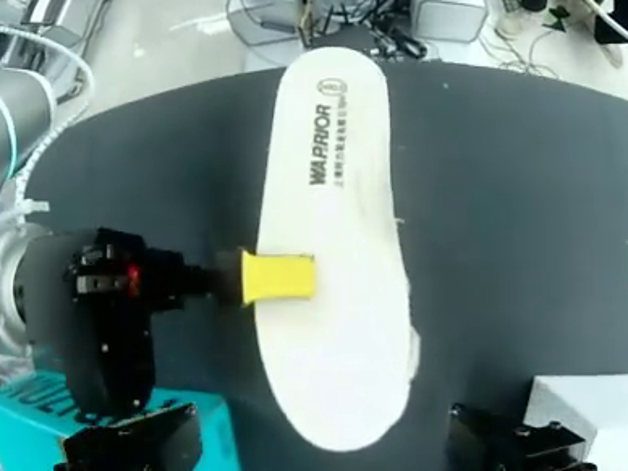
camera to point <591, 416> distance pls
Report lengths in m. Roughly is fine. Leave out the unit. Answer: 0.20
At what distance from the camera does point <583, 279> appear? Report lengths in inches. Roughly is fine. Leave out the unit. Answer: 12
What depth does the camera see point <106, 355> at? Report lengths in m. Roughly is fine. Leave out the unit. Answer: 0.15
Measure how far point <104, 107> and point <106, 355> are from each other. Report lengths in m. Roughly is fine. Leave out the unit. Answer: 1.58
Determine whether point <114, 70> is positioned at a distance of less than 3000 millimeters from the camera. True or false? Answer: true
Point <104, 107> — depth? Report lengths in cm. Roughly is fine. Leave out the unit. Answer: 129
